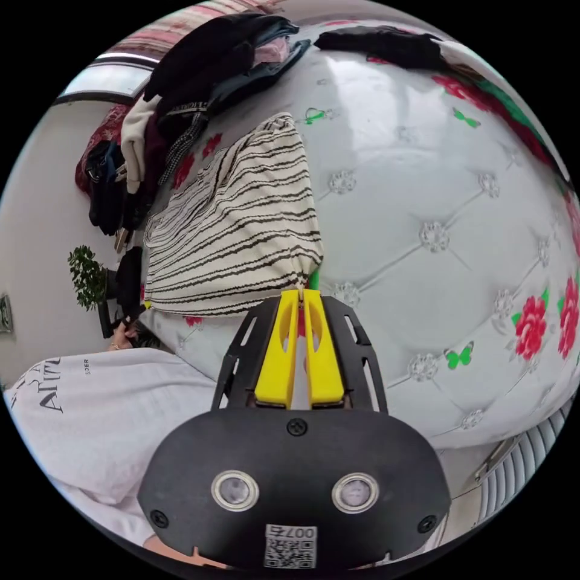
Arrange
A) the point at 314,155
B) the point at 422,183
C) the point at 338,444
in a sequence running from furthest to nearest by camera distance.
the point at 314,155, the point at 422,183, the point at 338,444

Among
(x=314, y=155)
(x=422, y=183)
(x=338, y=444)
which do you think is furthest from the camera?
(x=314, y=155)

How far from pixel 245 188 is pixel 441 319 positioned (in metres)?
0.272

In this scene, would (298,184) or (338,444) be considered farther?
(298,184)

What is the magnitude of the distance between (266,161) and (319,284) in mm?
179

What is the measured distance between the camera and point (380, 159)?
134mm

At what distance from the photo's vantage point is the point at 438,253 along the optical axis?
11.8cm

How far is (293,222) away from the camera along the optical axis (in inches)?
7.09

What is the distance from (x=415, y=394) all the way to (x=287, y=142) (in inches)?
13.29

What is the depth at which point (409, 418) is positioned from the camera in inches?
5.06

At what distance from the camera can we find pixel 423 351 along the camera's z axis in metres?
0.127

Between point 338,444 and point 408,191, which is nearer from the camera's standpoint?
point 338,444

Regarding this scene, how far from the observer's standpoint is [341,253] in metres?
0.165

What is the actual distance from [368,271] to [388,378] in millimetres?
109

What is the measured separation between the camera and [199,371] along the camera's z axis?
0.321 m

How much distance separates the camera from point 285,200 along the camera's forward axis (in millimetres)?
184

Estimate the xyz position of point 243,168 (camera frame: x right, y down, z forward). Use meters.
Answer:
(-0.066, -0.177, 0.192)

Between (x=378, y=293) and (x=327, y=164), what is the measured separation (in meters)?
0.160

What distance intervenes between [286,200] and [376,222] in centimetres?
10.5

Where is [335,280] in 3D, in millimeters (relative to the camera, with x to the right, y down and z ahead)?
(45, -16, 170)

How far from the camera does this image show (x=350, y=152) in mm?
150

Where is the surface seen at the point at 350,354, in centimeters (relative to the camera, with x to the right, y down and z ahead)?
(2.7, 2.7, 7.2)

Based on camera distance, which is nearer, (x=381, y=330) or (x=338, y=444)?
(x=338, y=444)
